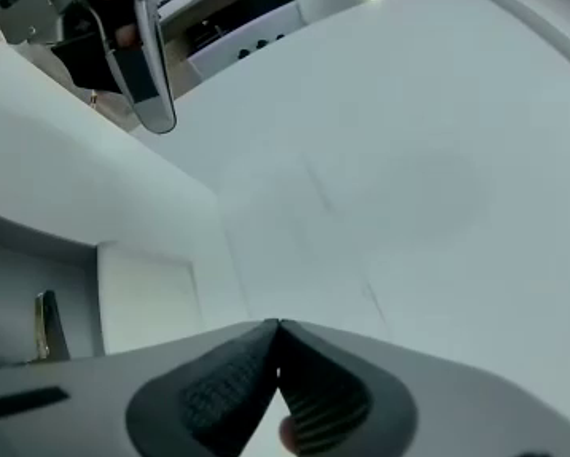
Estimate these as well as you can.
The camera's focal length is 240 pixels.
Between the spot at pixel (x=209, y=246) and the spot at pixel (x=317, y=15), what's the distance? Give it in cm. Number only.
505.8
Between the spot at pixel (x=406, y=171) and the spot at pixel (x=398, y=134), what's the distance? Give it in cm. Number only.
11.3
Between the spot at pixel (x=365, y=260) and the spot at pixel (x=400, y=287), what's the distance? Give it in cm. Number only.
9.7
In this picture, how far from the camera is the spot at pixel (x=365, y=260)? Give it in cm. Number only.
53.5
Which is the far one, the spot at pixel (x=164, y=199) or the spot at pixel (x=406, y=171)?
spot at pixel (x=406, y=171)
distance from camera to the spot at pixel (x=400, y=287)? Give it in cm. Number only.
49.7
Is the spot at pixel (x=398, y=134) more distant from the camera than 20 centimeters?
yes
